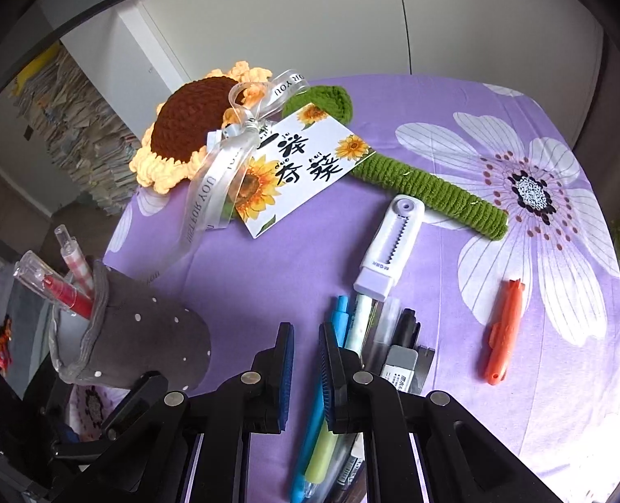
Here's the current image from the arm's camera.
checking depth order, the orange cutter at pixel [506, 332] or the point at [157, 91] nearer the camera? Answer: orange cutter at pixel [506, 332]
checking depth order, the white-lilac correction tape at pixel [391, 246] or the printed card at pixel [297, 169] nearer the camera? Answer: white-lilac correction tape
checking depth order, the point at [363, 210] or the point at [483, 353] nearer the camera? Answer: point at [483, 353]
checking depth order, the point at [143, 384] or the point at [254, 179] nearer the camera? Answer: point at [143, 384]
